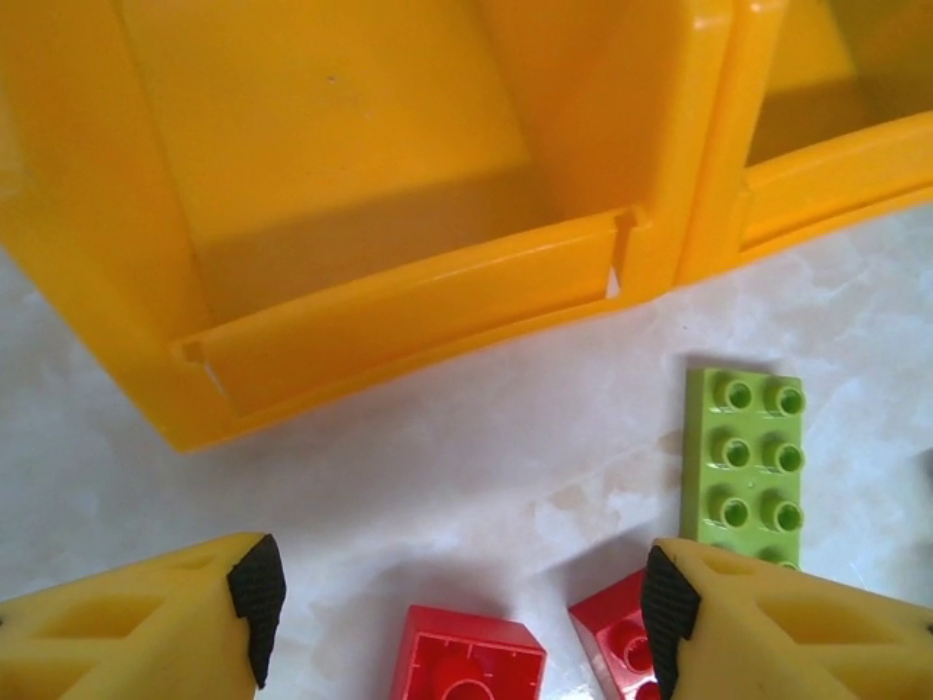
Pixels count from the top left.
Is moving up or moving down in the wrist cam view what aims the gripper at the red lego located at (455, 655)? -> Down
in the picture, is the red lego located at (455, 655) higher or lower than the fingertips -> Lower
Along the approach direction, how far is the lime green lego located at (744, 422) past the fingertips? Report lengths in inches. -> 2.7 inches
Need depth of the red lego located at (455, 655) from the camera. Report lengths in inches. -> 5.3 inches
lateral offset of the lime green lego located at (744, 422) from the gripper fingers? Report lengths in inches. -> 3.2 inches to the right
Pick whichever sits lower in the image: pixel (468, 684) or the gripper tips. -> Pixel (468, 684)
